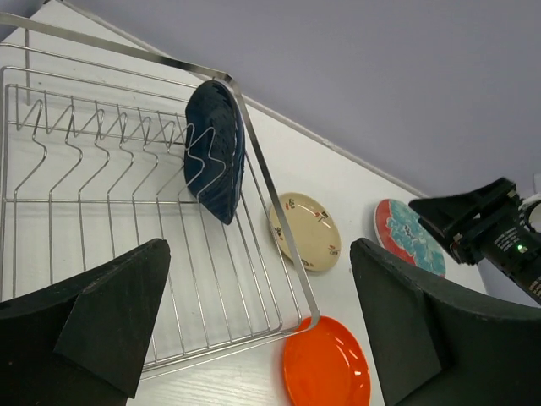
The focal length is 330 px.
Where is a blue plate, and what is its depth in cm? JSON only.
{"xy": [215, 152], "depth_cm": 42.1}
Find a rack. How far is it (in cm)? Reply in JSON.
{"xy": [95, 128], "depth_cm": 46.1}
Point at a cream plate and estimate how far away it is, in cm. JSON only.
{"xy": [314, 230], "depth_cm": 58.8}
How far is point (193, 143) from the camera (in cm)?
47.0
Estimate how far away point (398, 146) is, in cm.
80.9
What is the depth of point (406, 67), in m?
0.649
